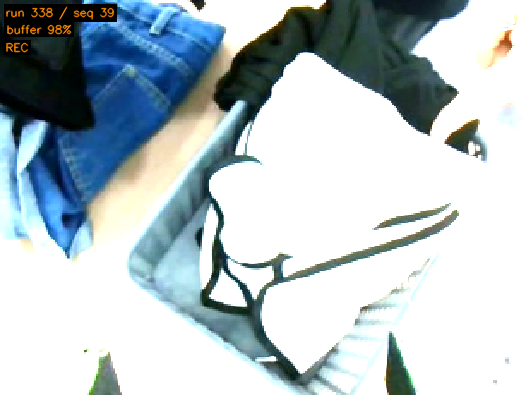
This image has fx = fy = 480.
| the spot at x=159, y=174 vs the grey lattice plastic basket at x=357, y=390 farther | spot at x=159, y=174 |
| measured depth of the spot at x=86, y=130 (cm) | 45.7 |
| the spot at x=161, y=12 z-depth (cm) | 51.3 |
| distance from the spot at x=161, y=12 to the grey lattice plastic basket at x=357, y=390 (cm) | 43.8 |
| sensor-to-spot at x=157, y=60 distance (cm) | 49.6 |
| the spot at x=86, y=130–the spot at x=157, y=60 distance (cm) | 10.8 |
